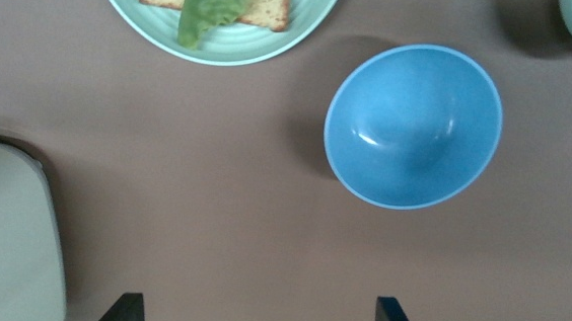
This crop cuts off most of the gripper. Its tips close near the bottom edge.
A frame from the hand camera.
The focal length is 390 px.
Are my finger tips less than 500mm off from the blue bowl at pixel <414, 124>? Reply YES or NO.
YES
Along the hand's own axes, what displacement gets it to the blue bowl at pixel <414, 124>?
right: 124mm, up: 86mm and forward: 190mm
